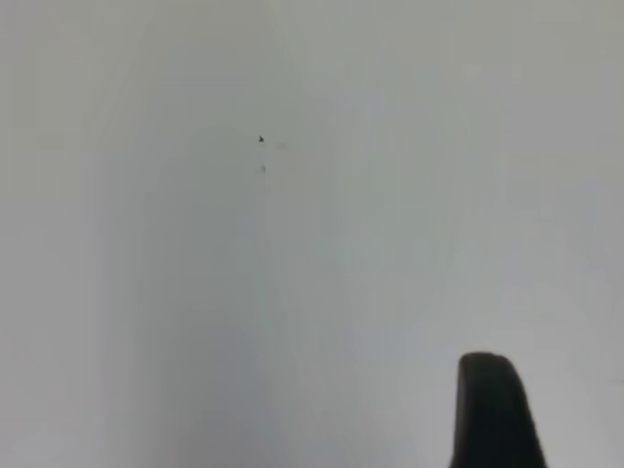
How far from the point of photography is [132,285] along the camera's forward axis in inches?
20.11

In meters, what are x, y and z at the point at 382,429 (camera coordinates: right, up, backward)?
(0.040, -0.111, -0.470)

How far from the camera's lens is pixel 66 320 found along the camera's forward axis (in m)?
0.506

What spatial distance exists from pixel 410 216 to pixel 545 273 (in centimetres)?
8.9

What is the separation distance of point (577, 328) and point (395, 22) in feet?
0.784

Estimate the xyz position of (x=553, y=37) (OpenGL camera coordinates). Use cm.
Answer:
(16.3, 13.3, -55.3)

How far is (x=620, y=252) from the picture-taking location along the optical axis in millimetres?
497

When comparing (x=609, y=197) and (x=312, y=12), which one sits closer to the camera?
(x=609, y=197)

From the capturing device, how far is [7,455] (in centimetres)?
48.1

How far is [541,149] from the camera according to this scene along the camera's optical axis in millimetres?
525

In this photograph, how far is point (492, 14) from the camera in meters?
0.562

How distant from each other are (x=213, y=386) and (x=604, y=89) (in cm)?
31.4

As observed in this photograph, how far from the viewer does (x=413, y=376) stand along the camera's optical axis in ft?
1.573

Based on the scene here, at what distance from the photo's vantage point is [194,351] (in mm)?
494

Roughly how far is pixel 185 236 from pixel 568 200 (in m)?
0.240

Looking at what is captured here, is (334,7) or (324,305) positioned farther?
(334,7)

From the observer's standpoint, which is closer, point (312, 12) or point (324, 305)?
point (324, 305)

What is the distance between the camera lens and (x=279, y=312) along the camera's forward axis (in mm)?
499

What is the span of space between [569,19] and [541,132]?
0.090m

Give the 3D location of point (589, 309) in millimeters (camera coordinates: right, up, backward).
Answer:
(165, -45, -486)

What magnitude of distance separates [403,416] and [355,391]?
0.031m
